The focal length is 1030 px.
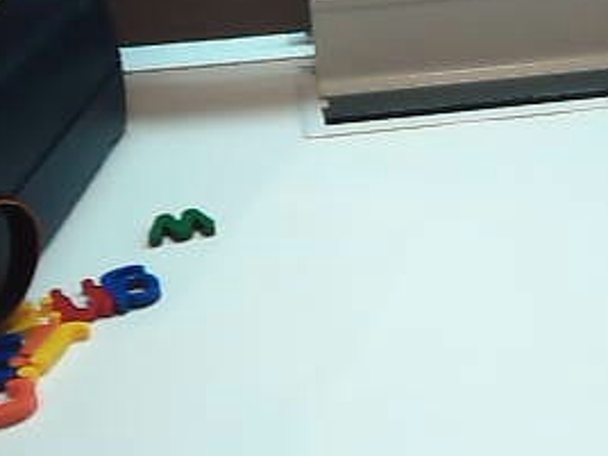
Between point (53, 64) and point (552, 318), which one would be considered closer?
point (552, 318)

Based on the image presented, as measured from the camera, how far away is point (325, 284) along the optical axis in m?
0.466

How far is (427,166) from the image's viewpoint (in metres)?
0.572

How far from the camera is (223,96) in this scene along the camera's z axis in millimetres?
701

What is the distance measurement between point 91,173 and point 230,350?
0.203 meters

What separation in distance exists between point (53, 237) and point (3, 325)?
9.6 cm

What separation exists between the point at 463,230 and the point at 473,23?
248 mm

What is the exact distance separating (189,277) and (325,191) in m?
0.103

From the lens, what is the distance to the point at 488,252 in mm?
477

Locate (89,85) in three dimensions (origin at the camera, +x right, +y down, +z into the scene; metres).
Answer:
(-0.116, -0.078, 0.577)

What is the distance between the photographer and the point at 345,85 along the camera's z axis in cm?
70.3

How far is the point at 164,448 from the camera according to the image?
37.5cm

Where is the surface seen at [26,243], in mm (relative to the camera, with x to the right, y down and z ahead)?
(-117, 7, 453)

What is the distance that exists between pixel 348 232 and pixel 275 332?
9.2 centimetres

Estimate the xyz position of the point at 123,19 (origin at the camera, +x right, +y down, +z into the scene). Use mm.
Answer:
(-124, -145, 735)

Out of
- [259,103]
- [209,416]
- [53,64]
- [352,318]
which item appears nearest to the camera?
[209,416]

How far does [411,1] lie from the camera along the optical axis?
2.277ft

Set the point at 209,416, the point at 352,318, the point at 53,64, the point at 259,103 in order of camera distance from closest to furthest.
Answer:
the point at 209,416 → the point at 352,318 → the point at 53,64 → the point at 259,103

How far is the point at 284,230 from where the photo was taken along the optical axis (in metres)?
0.519

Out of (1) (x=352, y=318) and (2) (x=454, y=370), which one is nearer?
(2) (x=454, y=370)

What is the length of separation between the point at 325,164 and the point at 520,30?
20.6 centimetres

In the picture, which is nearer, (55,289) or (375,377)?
(375,377)

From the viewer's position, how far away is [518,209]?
512 millimetres
